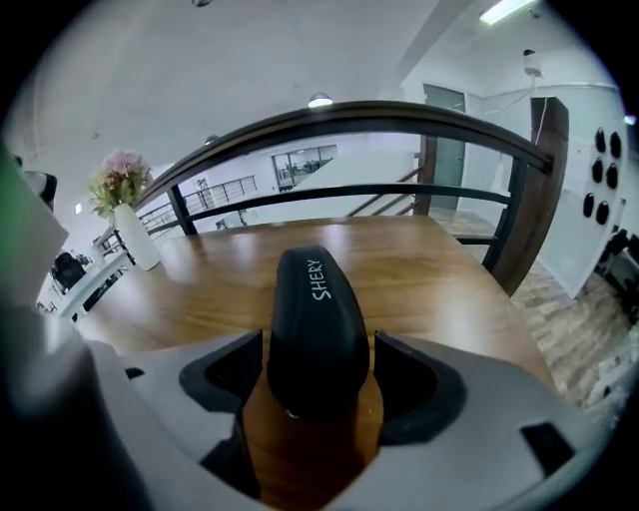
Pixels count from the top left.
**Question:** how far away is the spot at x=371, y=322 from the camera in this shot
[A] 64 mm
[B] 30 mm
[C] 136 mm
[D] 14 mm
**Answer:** [C]

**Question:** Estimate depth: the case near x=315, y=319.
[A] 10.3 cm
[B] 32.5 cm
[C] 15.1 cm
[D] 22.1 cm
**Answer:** [A]

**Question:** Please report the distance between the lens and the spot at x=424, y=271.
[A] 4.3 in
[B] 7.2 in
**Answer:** [B]

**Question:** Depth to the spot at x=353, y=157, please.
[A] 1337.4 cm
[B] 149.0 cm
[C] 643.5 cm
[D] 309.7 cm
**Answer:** [B]

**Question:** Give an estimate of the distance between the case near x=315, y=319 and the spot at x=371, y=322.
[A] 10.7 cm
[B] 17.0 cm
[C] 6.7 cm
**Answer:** [C]

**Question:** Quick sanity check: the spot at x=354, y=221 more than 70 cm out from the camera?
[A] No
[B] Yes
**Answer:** [A]

